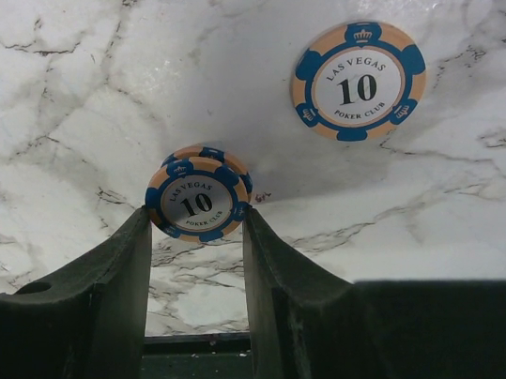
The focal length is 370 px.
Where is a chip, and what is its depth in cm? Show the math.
Position in the image: (359, 80)
Edges: (292, 81), (425, 81)
Size in the image = 425 - 292 = 133 px
Physical size ≈ 4.1 cm
Distance = focal length × physical size / size in the image = 370 × 4.1 / 133 = 11.4 cm
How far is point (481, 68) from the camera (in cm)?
10.9
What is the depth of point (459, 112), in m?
0.118
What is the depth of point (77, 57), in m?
0.127
